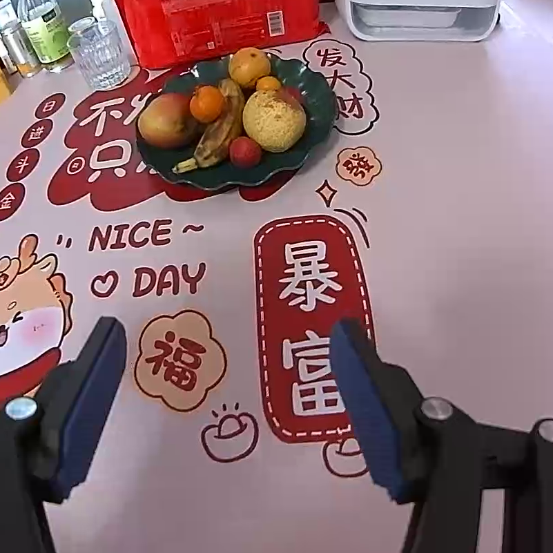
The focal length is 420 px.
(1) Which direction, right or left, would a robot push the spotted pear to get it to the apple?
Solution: Left
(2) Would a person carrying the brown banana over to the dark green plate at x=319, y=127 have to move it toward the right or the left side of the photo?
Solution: Right
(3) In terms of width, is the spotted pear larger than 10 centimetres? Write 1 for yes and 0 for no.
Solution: 0
